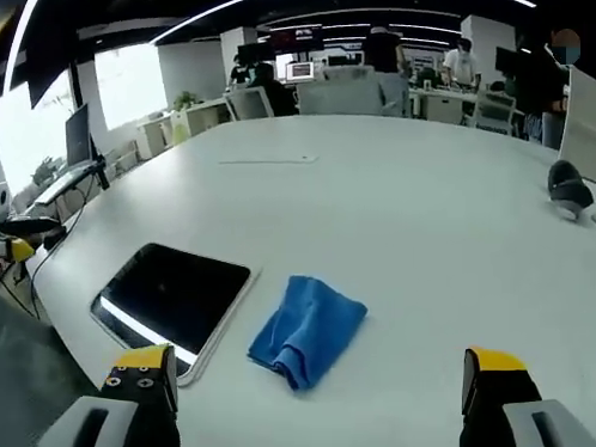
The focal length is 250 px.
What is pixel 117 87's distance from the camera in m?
3.064

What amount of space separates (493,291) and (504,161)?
546 millimetres

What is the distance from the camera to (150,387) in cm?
6.3

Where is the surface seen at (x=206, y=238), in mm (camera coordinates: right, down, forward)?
(-140, 22, 369)

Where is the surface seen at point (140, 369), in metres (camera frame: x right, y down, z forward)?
(-0.063, 0.056, 0.073)

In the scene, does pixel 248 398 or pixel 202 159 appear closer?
pixel 248 398

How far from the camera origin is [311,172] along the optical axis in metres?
0.530

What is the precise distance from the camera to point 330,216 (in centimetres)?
38.0

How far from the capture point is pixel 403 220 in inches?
13.84

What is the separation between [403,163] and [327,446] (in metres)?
0.555

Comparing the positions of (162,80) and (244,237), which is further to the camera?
(162,80)

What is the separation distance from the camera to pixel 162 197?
541 mm

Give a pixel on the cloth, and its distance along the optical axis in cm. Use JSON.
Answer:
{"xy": [308, 328], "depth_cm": 19.9}

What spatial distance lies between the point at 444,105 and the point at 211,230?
3104mm

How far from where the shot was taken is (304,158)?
613mm

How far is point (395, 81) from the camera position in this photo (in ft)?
6.463

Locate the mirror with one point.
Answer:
(172,295)

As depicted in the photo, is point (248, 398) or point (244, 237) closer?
point (248, 398)

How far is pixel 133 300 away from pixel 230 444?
22.1 cm
